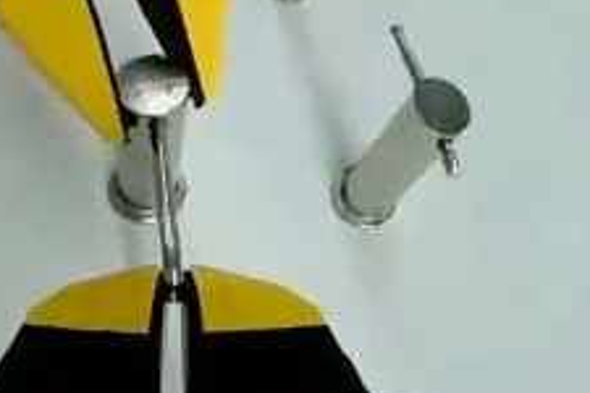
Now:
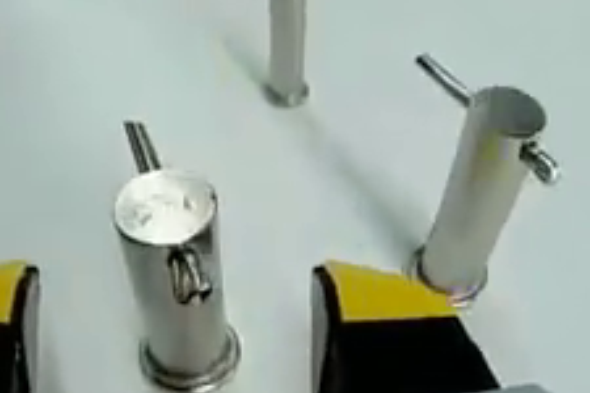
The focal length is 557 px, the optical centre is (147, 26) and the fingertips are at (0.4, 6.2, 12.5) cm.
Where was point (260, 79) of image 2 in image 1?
out of view
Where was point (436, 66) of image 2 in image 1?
[405, 39]
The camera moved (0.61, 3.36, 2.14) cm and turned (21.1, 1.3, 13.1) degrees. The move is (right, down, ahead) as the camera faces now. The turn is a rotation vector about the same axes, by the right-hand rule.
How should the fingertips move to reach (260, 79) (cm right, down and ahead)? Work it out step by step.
Match in image 1: out of view, so can't triangulate
Depth ~ 24.2 cm
Right of the camera = (x - centre x) * depth / focal length = (260 - 147) * 24.2 / 557 = 4.9 cm
Down from the camera = (y - centre y) * depth / focal length = (79 - 26) * 24.2 / 557 = 2.3 cm
From the fingertips = (right, down, depth) - fingertips = (4.9, 2.3, 24.2) - (0.4, 6.2, 12.5) = (4.5, -3.9, 11.7) cm
Is that point where the fingertips would close? no
